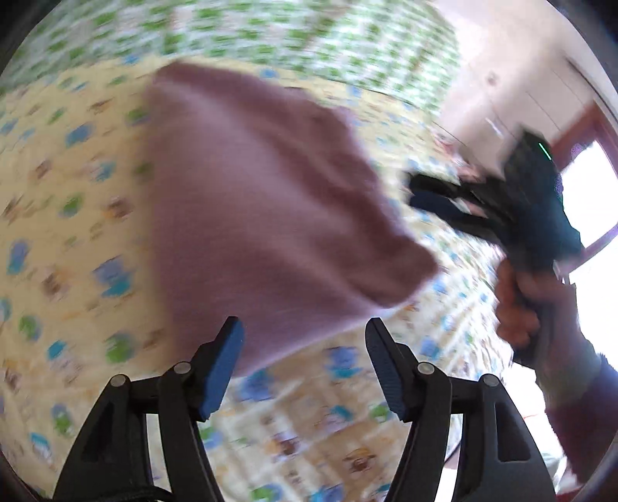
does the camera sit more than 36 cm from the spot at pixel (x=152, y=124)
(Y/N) N
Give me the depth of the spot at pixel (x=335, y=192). Approx. 20.6 cm
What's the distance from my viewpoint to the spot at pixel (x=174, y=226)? Approx. 13.2 cm
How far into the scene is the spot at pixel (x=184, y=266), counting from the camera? Approx. 12.8 cm
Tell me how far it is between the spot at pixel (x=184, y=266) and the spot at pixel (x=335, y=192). Approx. 13.9 cm
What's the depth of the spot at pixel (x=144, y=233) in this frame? Approx. 12.9 cm
